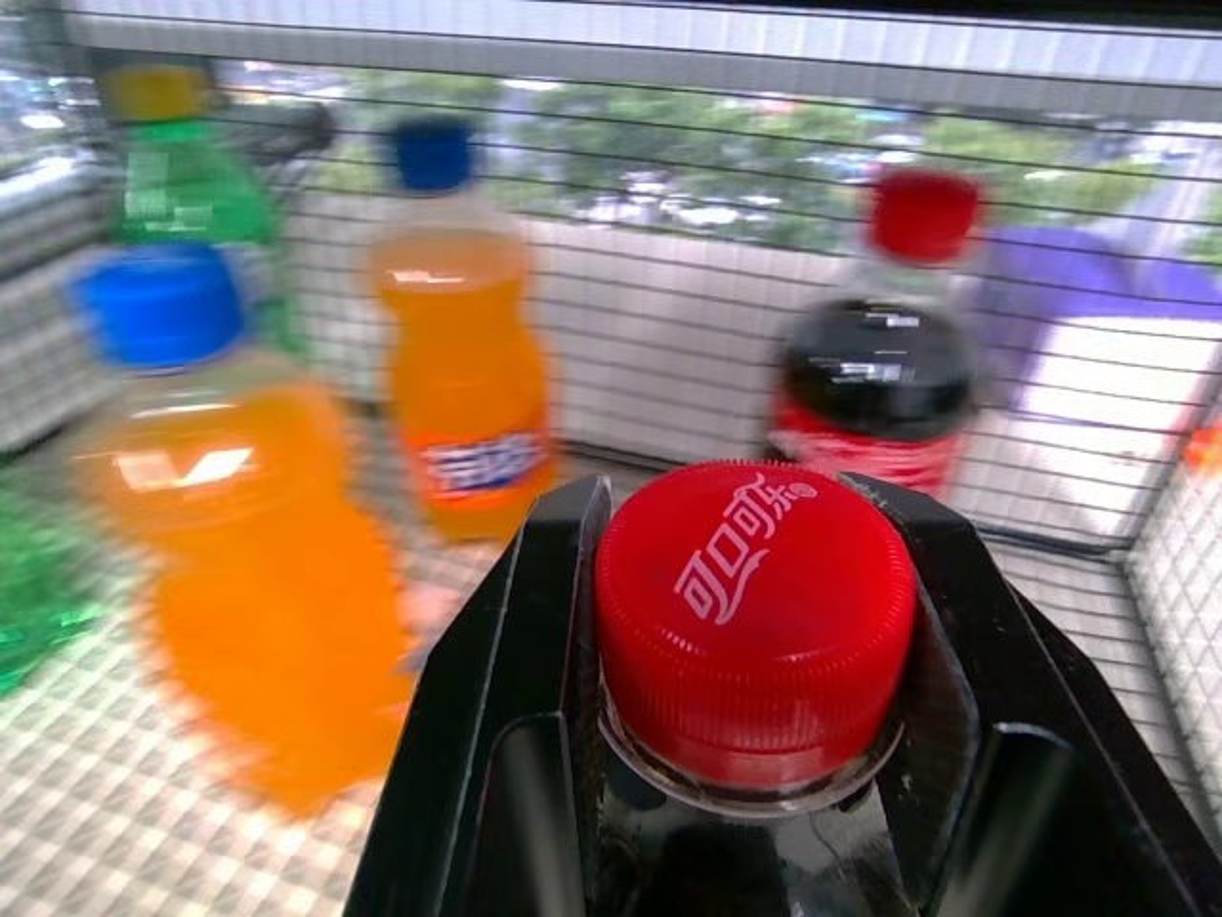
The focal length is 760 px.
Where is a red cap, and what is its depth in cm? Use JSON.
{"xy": [755, 612], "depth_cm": 6.6}
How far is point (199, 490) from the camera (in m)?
0.161
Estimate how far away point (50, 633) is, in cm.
29.6
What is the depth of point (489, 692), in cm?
6.2
